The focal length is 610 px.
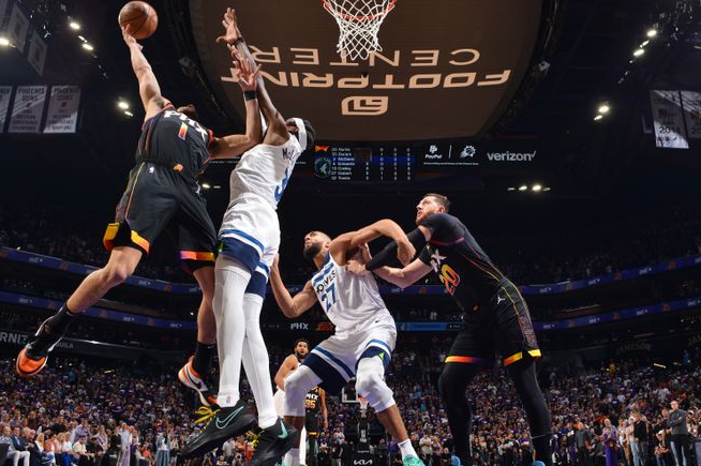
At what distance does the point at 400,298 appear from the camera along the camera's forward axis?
3454 cm

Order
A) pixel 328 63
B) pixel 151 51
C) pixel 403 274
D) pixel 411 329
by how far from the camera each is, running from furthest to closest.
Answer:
pixel 411 329 → pixel 151 51 → pixel 328 63 → pixel 403 274

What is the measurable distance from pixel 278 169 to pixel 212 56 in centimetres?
805

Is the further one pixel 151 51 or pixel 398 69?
pixel 151 51

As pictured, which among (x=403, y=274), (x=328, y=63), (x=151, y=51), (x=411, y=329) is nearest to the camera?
(x=403, y=274)

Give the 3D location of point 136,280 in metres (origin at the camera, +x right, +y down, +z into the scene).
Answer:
(-11.01, 2.42, 32.17)

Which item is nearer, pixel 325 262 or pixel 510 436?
pixel 325 262

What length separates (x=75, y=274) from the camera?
103 feet

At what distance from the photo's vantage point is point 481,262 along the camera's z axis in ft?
15.7

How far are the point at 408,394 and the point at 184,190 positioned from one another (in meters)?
25.5

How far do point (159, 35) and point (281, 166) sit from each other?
51.8ft

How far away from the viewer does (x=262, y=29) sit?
10.5 meters

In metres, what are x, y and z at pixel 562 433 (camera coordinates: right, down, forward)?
(7.33, 6.94, 20.97)

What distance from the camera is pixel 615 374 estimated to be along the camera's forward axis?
93.1 ft

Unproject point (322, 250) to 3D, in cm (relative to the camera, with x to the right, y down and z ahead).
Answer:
(-24, 15, 532)

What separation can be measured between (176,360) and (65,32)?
806 inches

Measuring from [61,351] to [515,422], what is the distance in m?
21.5

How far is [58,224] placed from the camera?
32.9m

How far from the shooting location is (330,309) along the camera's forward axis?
5104 millimetres

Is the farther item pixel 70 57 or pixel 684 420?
pixel 70 57

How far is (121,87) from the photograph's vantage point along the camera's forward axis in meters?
20.6

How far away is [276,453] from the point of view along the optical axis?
3.48m

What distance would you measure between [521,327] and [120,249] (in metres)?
2.89
